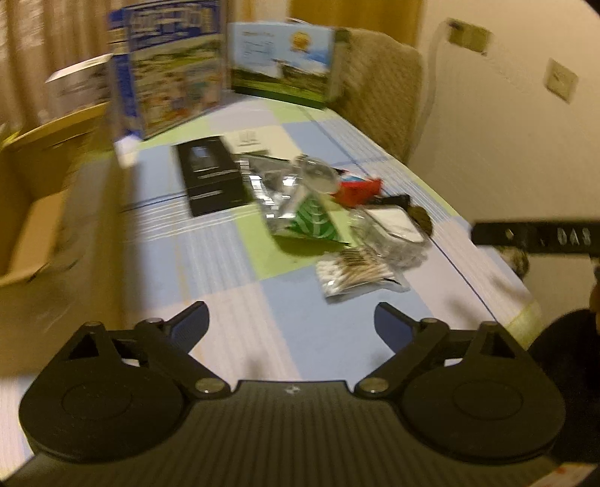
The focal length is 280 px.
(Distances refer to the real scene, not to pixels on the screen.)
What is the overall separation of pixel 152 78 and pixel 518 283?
26.82 inches

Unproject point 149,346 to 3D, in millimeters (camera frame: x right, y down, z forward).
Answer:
(-45, 34, 74)

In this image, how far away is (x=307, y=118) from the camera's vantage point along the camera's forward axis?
1.879 ft

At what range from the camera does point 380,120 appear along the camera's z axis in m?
0.888

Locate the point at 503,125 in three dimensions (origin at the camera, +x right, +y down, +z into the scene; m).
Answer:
(0.615, -0.331, 0.611)

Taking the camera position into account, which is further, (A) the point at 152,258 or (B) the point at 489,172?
(B) the point at 489,172

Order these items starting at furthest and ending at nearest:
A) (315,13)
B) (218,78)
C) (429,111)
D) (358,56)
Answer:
1. (429,111)
2. (358,56)
3. (315,13)
4. (218,78)

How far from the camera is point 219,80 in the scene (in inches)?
21.19

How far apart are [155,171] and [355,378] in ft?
1.313

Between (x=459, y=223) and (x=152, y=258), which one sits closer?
(x=152, y=258)

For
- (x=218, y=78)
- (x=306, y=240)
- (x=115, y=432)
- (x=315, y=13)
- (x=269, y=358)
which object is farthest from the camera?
(x=315, y=13)

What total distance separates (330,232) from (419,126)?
0.862m

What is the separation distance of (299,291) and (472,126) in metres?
0.825

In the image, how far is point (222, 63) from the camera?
0.518 metres

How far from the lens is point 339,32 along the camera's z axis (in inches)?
19.62

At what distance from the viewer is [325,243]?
1.050 feet

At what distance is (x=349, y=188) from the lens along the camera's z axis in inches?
13.60

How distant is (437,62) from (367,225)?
0.833 meters

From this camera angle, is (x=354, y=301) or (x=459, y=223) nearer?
(x=354, y=301)

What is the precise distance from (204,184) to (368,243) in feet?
0.644

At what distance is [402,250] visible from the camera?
281 millimetres

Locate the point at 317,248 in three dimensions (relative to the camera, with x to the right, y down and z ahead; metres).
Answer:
(0.025, 0.012, 0.316)

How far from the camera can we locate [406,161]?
1.043 metres
